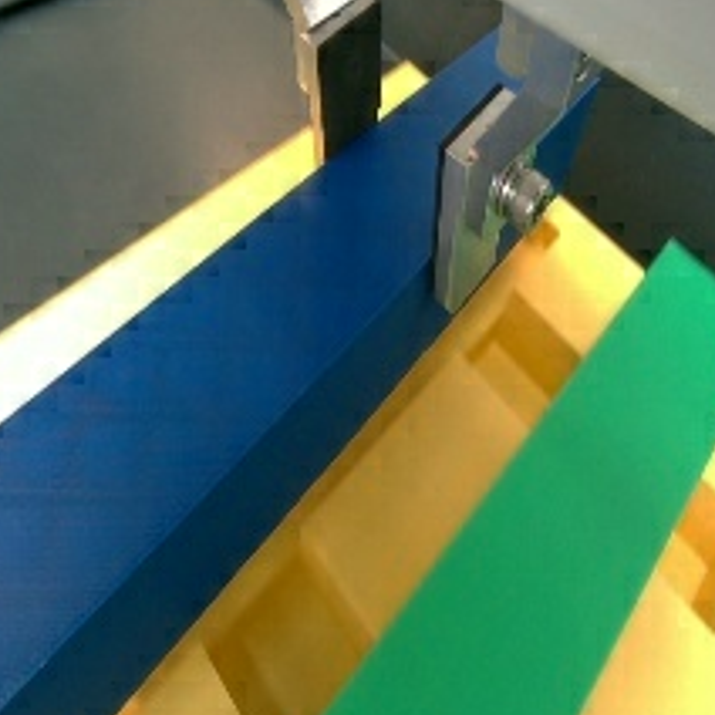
The distance between the lens and the spot at 406,537 is six inches.
In this image, the depth of the spot at 625,332 is roughly six inches.
Looking through the camera, the spot at 541,284 is about eight inches away.
The vector from the spot at 676,598 to the spot at 406,537 has a length of three inches.
In this image, the depth of the spot at 632,190 is roughly ten inches.
Comparing the spot at 676,598 with the spot at 190,483, the object at greater depth is the spot at 676,598.
The camera sees the spot at 116,467 at a depth of four inches.
